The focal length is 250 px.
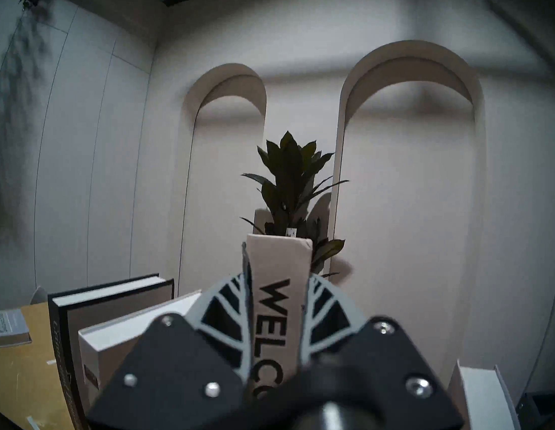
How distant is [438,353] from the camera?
1.31 meters

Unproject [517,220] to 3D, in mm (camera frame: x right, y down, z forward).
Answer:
(1201, 32, 1034)

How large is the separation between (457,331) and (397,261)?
0.54 meters

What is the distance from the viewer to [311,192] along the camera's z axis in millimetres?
1329

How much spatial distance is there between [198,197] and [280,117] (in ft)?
3.21

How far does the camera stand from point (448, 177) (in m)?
1.34

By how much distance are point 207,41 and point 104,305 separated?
2214 mm

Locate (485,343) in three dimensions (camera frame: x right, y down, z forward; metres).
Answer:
(1.085, 0.674, 1.071)

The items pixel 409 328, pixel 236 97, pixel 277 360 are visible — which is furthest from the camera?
pixel 236 97

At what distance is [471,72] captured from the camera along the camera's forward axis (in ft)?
3.72

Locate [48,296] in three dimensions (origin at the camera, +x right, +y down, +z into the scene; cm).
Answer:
(-26.7, 9.7, 24.0)

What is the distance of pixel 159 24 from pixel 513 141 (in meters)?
2.87

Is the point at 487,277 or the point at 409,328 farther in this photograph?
the point at 409,328

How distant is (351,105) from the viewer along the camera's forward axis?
5.165 ft

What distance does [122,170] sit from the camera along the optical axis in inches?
76.49

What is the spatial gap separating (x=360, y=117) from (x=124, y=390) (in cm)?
174.4

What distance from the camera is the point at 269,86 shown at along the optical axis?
1.60 meters

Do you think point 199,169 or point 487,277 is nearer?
point 487,277

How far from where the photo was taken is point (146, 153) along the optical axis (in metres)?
2.04

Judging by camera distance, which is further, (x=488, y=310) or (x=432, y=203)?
(x=432, y=203)

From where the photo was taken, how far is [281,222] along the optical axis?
1294 millimetres

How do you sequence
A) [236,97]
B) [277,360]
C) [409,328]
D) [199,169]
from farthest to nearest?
1. [199,169]
2. [236,97]
3. [409,328]
4. [277,360]

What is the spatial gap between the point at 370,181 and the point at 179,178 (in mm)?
1494
